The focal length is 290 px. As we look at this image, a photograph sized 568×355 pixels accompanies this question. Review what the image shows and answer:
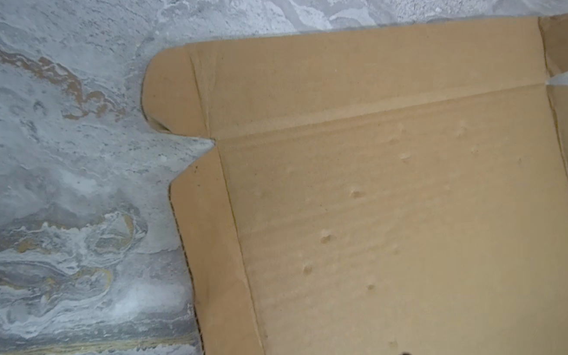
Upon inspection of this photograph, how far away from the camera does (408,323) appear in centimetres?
18.3

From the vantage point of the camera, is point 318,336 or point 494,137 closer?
point 318,336

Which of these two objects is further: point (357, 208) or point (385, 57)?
point (385, 57)

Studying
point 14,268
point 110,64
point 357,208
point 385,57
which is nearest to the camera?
point 14,268

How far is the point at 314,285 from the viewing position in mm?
169

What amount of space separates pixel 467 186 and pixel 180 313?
0.676 ft

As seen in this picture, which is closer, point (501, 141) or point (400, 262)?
point (400, 262)

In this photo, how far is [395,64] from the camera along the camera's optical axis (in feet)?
0.676

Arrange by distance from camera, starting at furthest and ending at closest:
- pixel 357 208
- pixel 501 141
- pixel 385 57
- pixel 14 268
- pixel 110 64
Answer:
pixel 501 141, pixel 385 57, pixel 357 208, pixel 110 64, pixel 14 268

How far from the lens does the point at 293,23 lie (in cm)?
18.9

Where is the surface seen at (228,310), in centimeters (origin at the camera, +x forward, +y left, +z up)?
(15.4, 3.1, -6.8)

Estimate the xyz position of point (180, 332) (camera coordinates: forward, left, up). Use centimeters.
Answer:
(14.9, 5.5, -7.7)

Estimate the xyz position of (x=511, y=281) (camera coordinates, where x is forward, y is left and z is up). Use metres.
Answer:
(0.211, -0.170, -0.073)

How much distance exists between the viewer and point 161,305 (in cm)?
14.8

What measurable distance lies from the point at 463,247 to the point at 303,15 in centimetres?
18.2

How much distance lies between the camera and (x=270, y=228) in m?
0.167

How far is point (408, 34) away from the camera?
0.212 meters

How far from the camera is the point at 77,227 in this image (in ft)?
0.470

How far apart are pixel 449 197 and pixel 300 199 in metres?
0.112

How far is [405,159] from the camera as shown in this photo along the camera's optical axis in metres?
0.199

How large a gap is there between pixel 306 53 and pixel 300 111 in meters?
0.035

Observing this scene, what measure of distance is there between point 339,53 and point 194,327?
177 mm

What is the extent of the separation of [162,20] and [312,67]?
3.46 inches
